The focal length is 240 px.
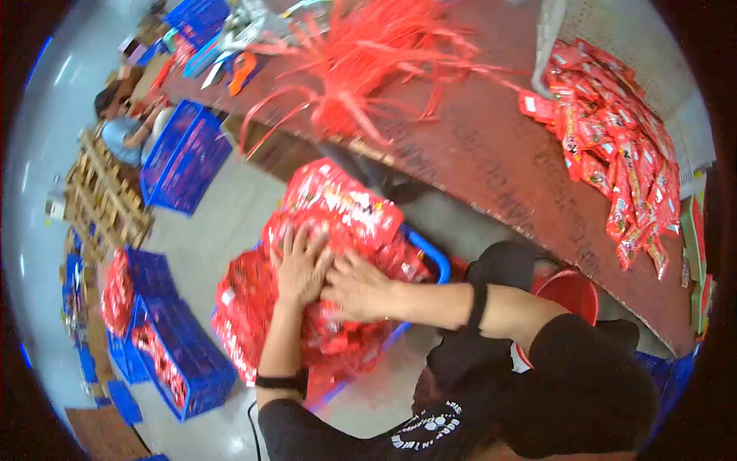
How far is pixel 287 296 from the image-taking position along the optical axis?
1.145 feet

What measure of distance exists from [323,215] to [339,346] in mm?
253

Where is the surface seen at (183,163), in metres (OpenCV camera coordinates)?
(-0.978, -0.313, 0.983)

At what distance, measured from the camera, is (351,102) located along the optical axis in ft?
1.352

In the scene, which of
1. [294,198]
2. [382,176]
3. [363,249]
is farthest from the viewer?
[382,176]

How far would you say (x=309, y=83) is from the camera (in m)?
0.545

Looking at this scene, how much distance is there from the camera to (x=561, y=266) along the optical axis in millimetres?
331

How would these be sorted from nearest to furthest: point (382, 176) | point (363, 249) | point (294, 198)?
point (363, 249)
point (294, 198)
point (382, 176)

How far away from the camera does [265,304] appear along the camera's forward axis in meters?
0.391

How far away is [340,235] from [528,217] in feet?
1.177

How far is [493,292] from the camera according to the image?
0.248 metres

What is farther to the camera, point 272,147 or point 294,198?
point 272,147

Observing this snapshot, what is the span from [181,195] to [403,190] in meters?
1.208

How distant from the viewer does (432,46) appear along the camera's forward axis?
18.19 inches

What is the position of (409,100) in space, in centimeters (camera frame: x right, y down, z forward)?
(10.5, -26.7, 46.7)

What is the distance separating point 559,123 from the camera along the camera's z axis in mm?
338

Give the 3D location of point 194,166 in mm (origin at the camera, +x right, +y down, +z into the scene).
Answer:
(-939, -302, 1043)

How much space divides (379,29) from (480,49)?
27.6 centimetres

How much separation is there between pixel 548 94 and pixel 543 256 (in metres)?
0.353

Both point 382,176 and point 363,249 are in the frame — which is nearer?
point 363,249

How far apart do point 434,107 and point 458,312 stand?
1.281 feet

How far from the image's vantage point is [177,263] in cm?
112.0
